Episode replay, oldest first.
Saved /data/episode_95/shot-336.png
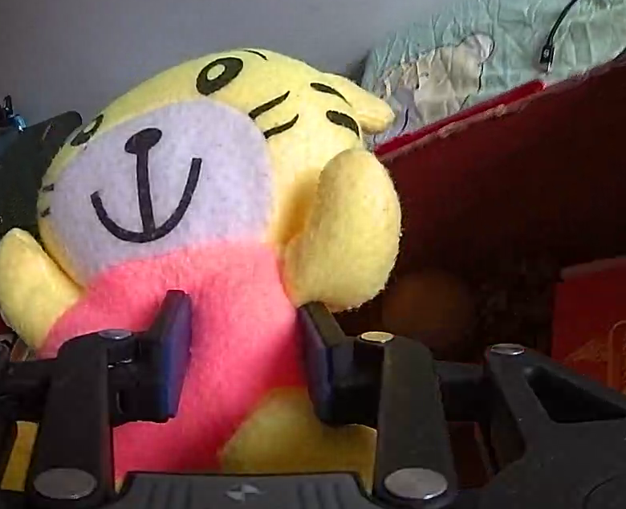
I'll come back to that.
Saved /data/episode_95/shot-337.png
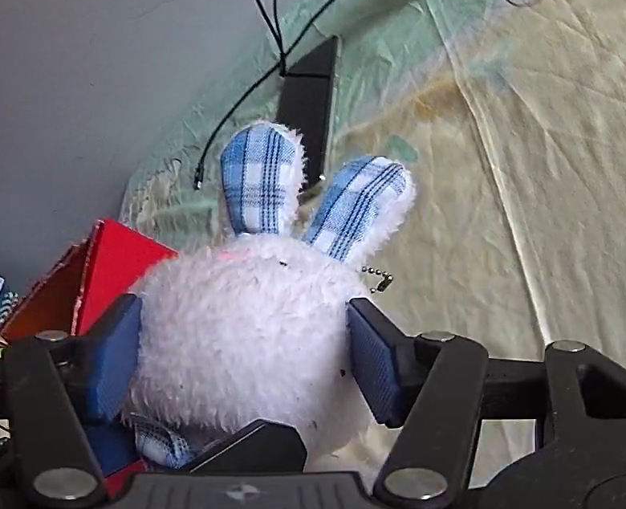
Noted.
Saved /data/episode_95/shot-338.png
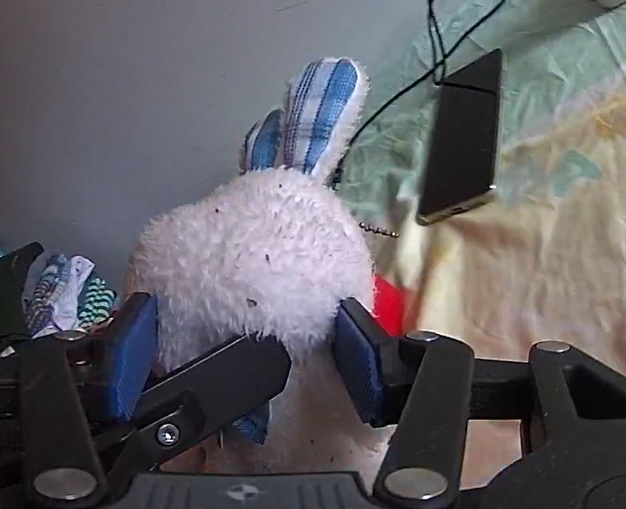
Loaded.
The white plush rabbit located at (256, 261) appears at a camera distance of 0.14 m.
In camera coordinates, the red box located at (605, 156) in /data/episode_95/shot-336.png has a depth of 0.25 m.
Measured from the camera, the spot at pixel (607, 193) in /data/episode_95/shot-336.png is 0.26 m away.
